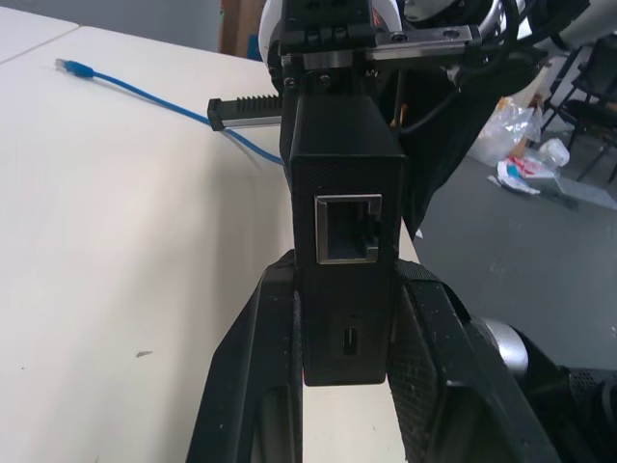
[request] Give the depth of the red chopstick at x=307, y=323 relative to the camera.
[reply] not visible
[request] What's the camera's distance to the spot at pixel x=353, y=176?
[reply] 74 millimetres
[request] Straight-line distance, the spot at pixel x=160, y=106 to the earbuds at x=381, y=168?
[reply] not in the image
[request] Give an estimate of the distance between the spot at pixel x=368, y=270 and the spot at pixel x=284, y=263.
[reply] 20 millimetres
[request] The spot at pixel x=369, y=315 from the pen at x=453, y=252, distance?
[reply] not found
